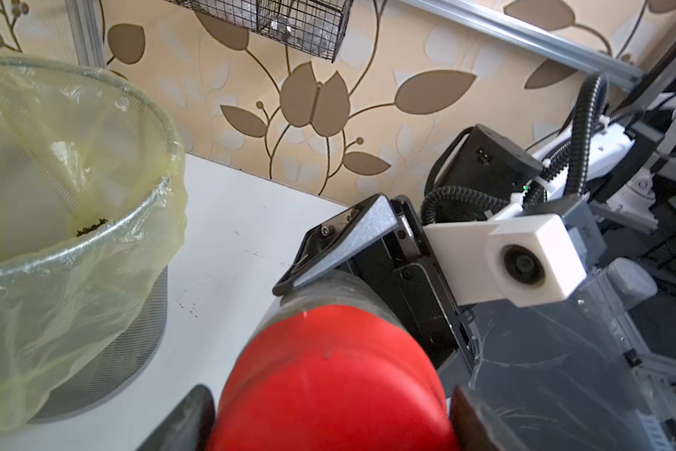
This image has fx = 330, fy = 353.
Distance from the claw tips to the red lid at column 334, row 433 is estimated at 2.6 centimeters.
